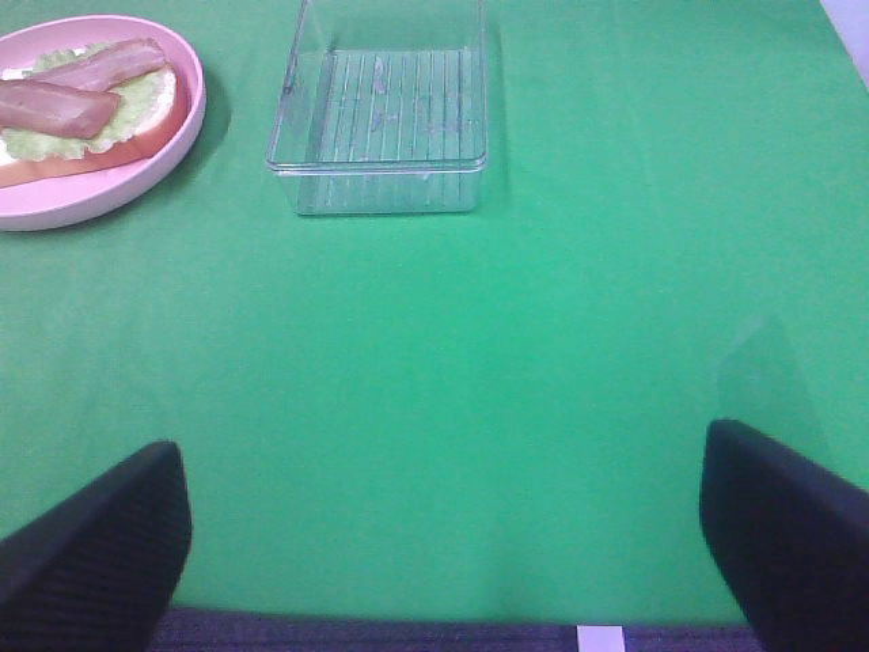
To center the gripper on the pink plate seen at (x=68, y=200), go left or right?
left

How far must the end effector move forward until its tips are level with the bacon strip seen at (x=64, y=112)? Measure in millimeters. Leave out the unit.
379

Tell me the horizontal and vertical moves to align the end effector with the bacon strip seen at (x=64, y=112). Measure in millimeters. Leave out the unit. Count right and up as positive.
(-240, 27)

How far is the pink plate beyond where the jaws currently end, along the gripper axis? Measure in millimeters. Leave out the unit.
350

